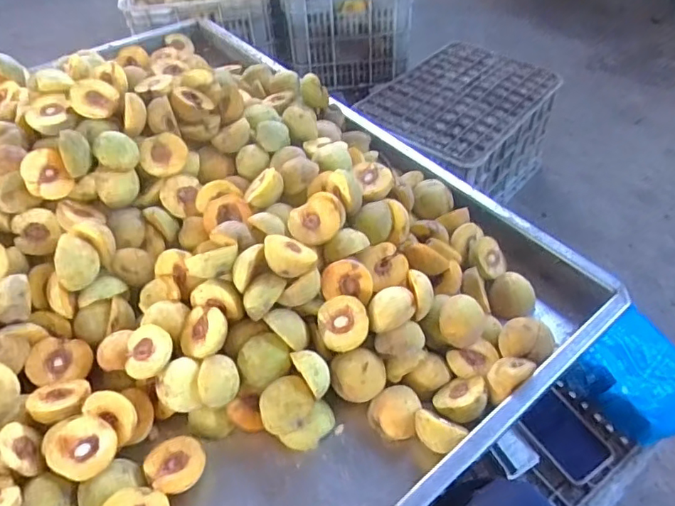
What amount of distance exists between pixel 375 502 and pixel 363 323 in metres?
0.183

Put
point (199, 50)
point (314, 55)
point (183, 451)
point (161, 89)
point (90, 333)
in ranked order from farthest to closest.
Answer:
point (314, 55) → point (199, 50) → point (161, 89) → point (90, 333) → point (183, 451)

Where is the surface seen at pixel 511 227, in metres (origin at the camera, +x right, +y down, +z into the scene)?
(0.251, -0.036, 0.776)

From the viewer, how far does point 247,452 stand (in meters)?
0.621

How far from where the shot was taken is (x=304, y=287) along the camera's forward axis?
0.640 m

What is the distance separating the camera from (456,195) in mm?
833

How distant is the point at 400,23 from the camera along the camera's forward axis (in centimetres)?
143.5

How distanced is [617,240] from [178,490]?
121.7cm

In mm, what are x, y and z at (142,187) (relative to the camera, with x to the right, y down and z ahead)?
(-264, -89, 770)

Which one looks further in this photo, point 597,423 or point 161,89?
point 161,89

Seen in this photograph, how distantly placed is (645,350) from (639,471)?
326 mm

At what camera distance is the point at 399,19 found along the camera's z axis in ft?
4.684

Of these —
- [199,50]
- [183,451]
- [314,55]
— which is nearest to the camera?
[183,451]

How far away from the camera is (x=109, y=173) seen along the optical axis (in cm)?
73.8

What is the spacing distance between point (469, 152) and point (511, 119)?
17.8cm

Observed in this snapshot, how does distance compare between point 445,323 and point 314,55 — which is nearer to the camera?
point 445,323

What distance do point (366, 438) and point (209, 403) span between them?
173 mm

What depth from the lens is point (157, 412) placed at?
2.050ft

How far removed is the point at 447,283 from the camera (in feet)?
2.332

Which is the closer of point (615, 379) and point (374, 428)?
point (374, 428)

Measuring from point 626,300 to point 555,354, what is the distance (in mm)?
133

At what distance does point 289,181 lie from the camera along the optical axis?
75.8 cm

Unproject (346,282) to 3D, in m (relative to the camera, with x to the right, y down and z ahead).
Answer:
(0.011, 0.034, 0.639)
